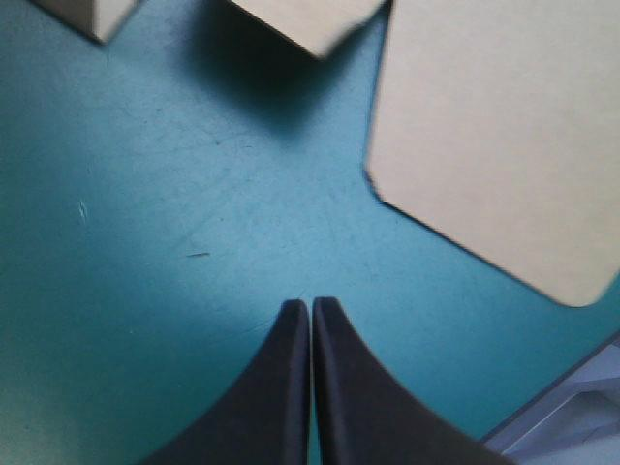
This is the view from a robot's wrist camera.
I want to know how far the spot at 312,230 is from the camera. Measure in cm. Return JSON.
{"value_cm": 21.4}
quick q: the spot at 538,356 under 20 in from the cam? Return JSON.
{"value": true}
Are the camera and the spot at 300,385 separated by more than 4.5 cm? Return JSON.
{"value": true}
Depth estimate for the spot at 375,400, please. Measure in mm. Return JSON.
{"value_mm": 74}
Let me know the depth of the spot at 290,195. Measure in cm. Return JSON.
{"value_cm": 21.6}
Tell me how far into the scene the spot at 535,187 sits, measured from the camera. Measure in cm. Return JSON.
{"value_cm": 23.6}
